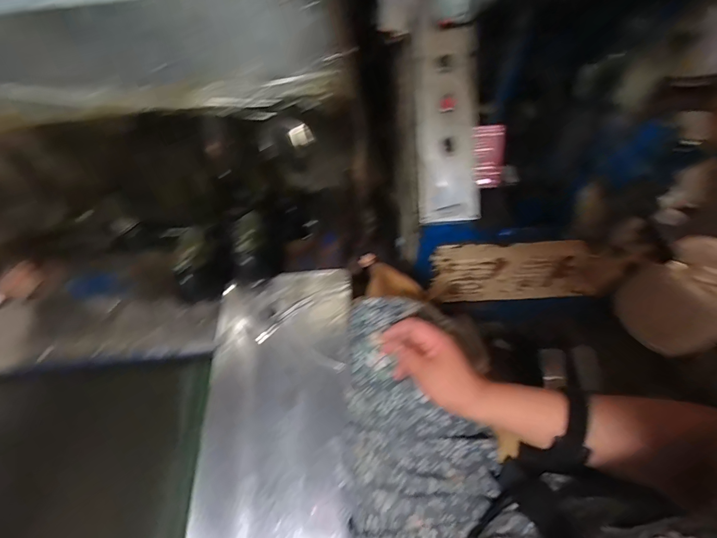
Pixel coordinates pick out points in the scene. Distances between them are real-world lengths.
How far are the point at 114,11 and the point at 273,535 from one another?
2.302 feet

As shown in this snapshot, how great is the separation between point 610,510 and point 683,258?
4.197 feet

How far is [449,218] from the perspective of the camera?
0.93 metres

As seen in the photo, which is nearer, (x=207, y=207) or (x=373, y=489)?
(x=373, y=489)

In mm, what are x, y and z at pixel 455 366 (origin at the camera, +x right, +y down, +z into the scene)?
(107, 107, 419)

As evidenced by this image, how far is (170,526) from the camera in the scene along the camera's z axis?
0.50 metres

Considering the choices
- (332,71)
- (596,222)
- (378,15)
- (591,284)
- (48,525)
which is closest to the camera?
(332,71)

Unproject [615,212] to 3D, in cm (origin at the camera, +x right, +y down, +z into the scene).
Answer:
(60.8, -13.4, 90.2)

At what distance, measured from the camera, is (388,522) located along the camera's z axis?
1.373 ft

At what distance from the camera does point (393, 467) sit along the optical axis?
1.399ft

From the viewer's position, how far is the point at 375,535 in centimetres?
41.5

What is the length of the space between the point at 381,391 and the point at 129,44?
0.57 meters

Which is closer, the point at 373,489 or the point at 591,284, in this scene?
the point at 373,489

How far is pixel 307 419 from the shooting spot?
1.855 ft

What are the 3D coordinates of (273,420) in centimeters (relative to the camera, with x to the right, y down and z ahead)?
(-12.5, 22.3, 56.1)

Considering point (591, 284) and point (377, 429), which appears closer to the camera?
point (377, 429)

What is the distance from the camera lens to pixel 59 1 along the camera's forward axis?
42.9 centimetres

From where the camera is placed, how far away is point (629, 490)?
0.38 m

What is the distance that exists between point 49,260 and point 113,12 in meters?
0.58

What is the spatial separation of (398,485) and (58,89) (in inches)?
26.28

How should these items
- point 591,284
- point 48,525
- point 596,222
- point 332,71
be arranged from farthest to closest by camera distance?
point 591,284
point 596,222
point 48,525
point 332,71

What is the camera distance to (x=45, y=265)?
82.5 centimetres

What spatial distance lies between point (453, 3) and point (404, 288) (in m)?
0.61
